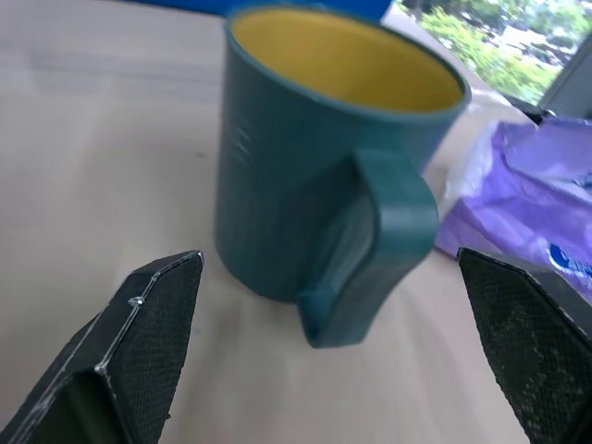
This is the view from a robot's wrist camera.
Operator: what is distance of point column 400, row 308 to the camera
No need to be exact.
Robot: Point column 400, row 308 appears at a camera distance of 15 centimetres.
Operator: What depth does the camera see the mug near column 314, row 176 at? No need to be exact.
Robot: The camera is separated from the mug near column 314, row 176 by 10 centimetres.
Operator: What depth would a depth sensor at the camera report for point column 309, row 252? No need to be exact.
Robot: The range from the camera to point column 309, row 252 is 12 centimetres.
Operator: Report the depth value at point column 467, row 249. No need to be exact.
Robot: The camera is separated from point column 467, row 249 by 9 centimetres.
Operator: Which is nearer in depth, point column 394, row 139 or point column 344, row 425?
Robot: Between point column 394, row 139 and point column 344, row 425, the one more in the foreground is point column 394, row 139.
